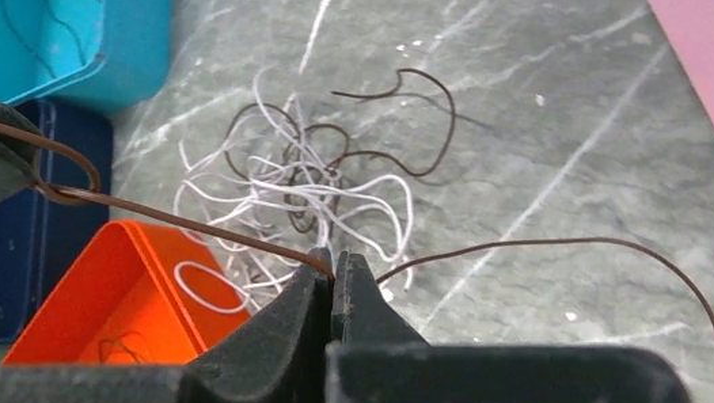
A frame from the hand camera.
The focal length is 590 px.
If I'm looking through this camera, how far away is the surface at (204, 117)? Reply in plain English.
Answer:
The depth is 43.0 cm.
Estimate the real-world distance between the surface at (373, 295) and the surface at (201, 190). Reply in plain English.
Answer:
About 32.9 cm, straight-line.
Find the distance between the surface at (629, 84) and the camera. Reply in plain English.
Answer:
The camera is 27.8 cm from the surface at (629, 84).
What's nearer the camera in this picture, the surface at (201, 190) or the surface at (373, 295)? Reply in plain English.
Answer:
The surface at (373, 295).
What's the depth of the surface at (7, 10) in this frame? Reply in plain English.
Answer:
Somewhere near 54.4 cm.
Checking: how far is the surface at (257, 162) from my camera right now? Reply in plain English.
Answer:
The camera is 39.5 cm from the surface at (257, 162).
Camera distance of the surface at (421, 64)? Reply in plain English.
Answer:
I'd estimate 34.1 cm.
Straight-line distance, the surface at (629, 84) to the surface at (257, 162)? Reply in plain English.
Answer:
Roughly 23.1 cm in a straight line.
